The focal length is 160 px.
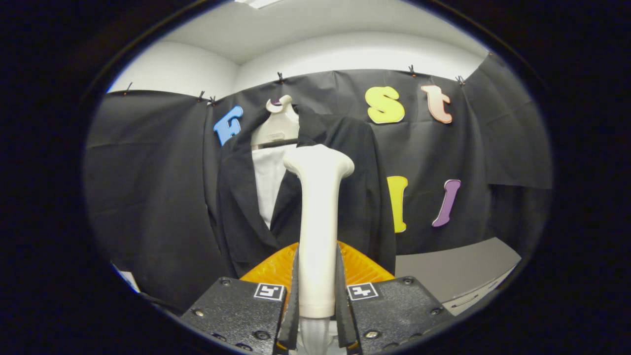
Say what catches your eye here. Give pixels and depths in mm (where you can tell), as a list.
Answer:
- garment steamer [317,217]: 125 mm
- black jacket [236,207]: 328 mm
- white shirt [268,183]: 304 mm
- pale hanger form [277,123]

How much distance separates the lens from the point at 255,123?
13.77 inches

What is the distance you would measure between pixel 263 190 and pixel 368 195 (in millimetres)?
202

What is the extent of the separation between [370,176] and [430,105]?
0.682 meters

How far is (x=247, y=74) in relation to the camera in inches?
41.72

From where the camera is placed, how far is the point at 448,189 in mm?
584

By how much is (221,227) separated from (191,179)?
0.633 meters

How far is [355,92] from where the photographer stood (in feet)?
2.229

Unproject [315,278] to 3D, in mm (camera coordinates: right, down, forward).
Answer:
(-3, 78, 89)

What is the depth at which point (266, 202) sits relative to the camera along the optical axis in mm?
302

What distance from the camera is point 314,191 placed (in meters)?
0.139

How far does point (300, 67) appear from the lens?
31.13 inches

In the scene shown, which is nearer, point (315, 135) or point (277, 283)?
point (277, 283)

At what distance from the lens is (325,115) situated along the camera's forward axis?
1.060 ft

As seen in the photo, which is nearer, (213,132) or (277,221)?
(277,221)

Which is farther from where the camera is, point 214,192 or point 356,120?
point 214,192

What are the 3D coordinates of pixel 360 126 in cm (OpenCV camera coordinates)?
(8.0, -12.2, 29.5)

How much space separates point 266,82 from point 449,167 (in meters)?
1.309
